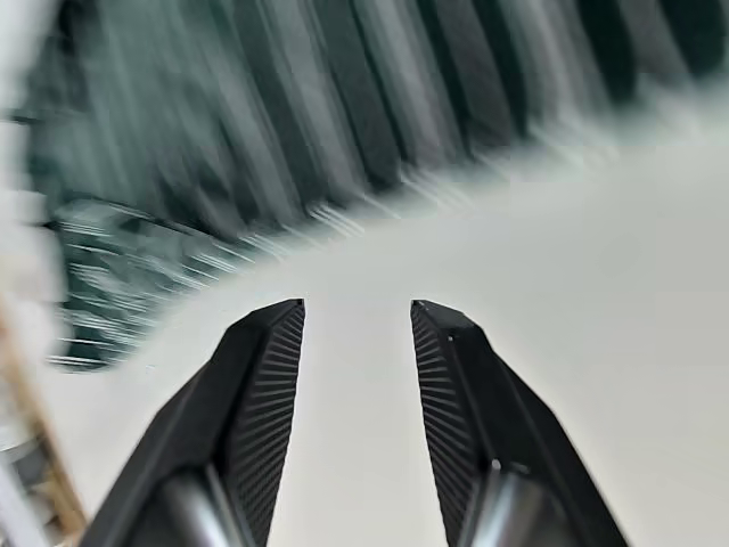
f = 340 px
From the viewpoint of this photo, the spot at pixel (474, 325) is 0.073 m away.
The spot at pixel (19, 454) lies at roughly 0.430 m from the camera.
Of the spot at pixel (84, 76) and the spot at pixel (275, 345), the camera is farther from the spot at pixel (84, 76).
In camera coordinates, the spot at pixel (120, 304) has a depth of 0.258 m.
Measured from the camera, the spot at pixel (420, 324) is 0.085 m away.
